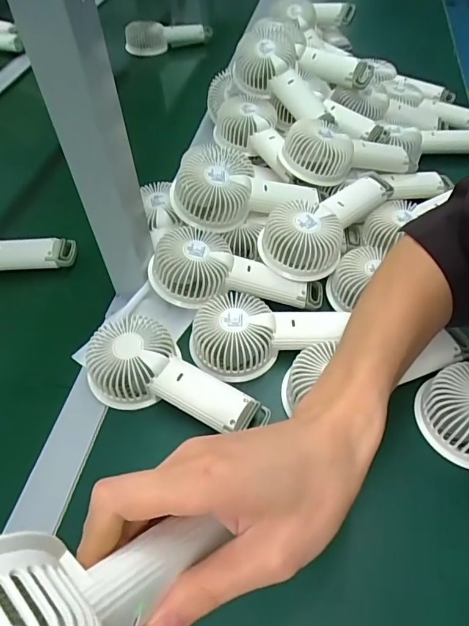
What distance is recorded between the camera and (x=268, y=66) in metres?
0.554

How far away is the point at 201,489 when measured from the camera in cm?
17.9

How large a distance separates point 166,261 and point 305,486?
0.288 meters

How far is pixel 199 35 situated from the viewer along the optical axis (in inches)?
34.07

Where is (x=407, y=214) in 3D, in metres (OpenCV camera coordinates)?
(0.197, -0.112, 0.488)

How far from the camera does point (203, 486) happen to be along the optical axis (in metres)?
0.180

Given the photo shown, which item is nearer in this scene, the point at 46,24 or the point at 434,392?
the point at 46,24

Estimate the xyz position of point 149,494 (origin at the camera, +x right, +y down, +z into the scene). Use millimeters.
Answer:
(-35, 75, 176)

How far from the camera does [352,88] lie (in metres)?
0.585

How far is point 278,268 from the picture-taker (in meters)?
0.448

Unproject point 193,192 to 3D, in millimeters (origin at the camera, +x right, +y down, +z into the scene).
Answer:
(-43, -127, 453)

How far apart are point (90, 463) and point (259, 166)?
0.409 meters

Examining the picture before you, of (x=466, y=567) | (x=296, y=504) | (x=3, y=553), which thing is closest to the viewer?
(x=3, y=553)

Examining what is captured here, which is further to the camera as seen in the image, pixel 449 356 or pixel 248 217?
pixel 248 217

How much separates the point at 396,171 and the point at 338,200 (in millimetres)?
130

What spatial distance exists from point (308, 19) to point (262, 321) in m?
0.639

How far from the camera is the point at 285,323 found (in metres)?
0.414

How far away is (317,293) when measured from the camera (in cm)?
46.8

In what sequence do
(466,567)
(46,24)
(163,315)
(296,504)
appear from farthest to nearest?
1. (163,315)
2. (466,567)
3. (46,24)
4. (296,504)

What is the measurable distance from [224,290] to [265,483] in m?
0.271

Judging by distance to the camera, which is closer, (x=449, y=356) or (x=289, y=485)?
(x=289, y=485)

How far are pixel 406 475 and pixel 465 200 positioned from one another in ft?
0.763

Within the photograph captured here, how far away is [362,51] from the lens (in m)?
0.934
